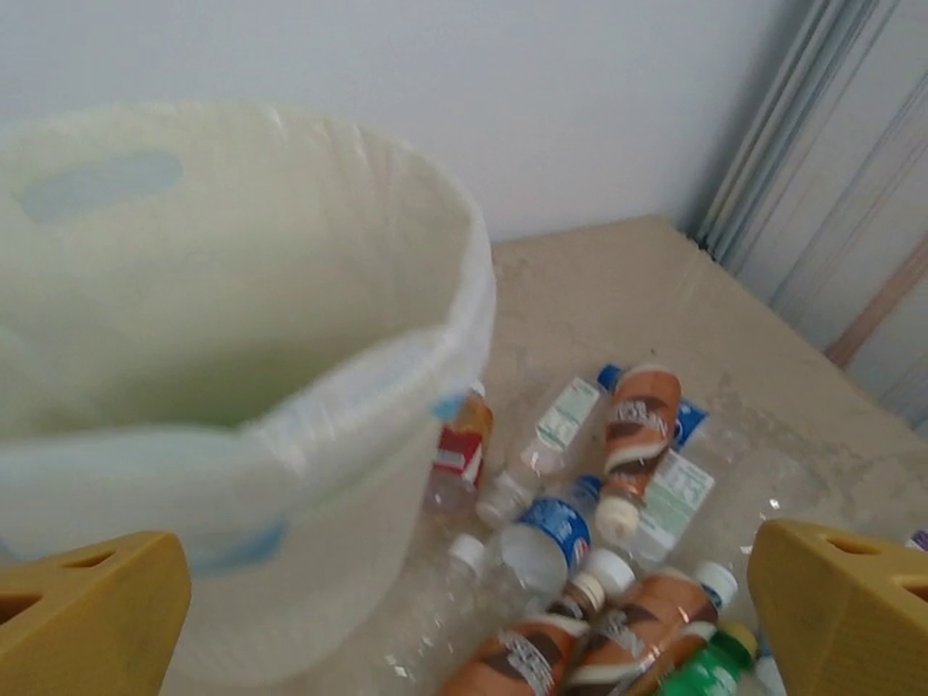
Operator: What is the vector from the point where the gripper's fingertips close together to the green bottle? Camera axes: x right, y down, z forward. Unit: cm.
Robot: (16.5, 17.9, 26.8)
